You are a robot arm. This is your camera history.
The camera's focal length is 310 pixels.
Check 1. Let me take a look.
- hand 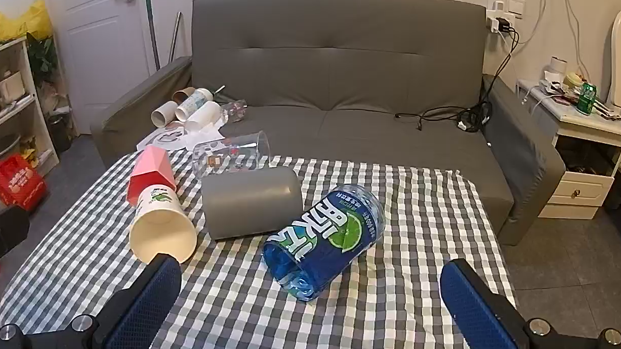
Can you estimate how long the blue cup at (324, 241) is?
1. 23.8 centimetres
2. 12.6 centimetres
2
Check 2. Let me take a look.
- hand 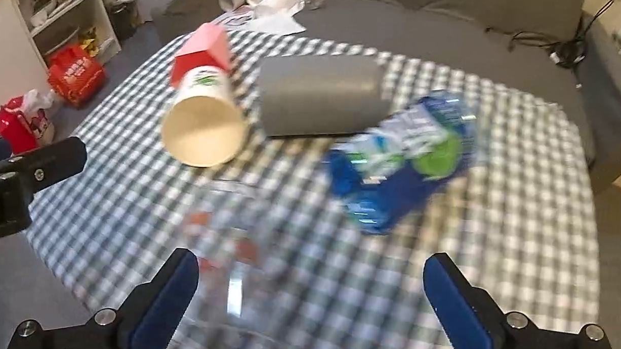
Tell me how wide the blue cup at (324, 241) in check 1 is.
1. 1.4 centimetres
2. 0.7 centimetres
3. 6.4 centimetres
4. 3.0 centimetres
3
